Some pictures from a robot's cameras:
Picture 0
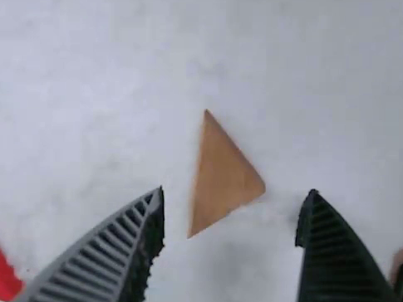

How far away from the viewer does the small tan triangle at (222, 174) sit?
134 millimeters
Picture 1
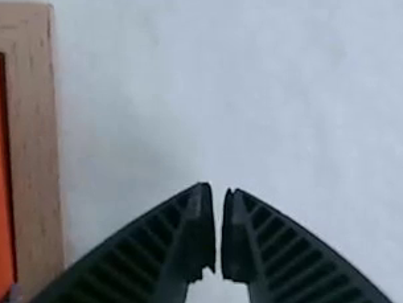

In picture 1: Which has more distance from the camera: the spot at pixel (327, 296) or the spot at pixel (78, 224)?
The spot at pixel (78, 224)
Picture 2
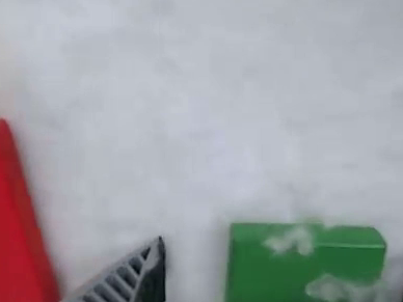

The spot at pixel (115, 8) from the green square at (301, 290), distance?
75 millimeters
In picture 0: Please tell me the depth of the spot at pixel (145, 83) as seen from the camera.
126 millimeters
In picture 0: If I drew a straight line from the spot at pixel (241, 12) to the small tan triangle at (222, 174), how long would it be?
55 millimeters
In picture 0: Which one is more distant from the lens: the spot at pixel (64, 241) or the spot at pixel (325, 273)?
The spot at pixel (64, 241)
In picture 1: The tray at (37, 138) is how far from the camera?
124 millimeters
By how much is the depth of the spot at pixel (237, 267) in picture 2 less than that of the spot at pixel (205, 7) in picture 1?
24 millimeters
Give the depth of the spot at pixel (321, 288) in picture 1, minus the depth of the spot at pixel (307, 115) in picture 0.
-28 millimeters
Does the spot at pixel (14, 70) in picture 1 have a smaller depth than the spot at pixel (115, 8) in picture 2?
No
